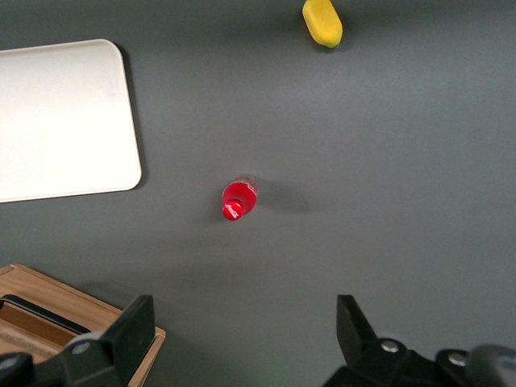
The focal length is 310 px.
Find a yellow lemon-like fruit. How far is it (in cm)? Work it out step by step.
Pixel: (322, 22)
Endpoints: (308, 29), (338, 16)
Size in the image = sqrt((338 - 308)^2 + (29 - 16)^2) = 33 px
True size: about 5.3 cm
Depth = focal length * true size / size in the image = 310 * 5.3 / 33 = 49.8 cm
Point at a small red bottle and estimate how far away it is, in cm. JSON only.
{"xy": [239, 198], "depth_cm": 43.2}
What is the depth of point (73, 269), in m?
0.633
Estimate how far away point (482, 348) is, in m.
0.101
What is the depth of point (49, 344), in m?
0.504
